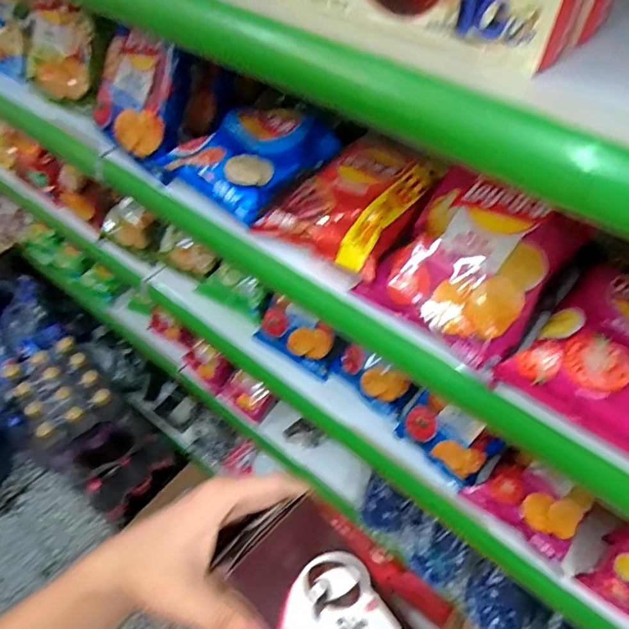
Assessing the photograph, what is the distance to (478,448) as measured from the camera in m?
0.613

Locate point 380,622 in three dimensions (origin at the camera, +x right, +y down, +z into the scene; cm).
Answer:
(3.3, 15.4, 24.5)

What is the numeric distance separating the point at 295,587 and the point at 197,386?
0.914 m

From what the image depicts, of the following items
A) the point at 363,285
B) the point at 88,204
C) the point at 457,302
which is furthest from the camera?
the point at 88,204

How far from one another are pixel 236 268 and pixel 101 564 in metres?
0.569

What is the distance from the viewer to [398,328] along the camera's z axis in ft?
1.654

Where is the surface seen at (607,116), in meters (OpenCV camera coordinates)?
(0.198, -0.134, 0.332)

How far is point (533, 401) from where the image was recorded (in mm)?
438

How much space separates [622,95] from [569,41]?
54 mm

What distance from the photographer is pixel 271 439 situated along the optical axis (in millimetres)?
1002

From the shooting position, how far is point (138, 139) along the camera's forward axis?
1.999 ft

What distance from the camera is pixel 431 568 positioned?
827 millimetres

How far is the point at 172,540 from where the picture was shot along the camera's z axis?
0.892ft

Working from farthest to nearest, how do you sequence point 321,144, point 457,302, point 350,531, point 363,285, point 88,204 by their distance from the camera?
point 350,531 > point 88,204 > point 321,144 > point 363,285 > point 457,302

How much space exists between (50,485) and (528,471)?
1304 mm

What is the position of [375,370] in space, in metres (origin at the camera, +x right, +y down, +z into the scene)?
(0.086, 0.079, 0.695)

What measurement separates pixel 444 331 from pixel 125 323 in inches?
37.81

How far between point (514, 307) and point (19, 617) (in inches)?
16.68

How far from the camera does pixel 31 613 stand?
0.287m

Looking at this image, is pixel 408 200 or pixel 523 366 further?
pixel 408 200

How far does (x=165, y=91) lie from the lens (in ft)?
1.911

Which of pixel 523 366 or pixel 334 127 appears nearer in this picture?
pixel 523 366

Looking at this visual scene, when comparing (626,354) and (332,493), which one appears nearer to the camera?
(626,354)
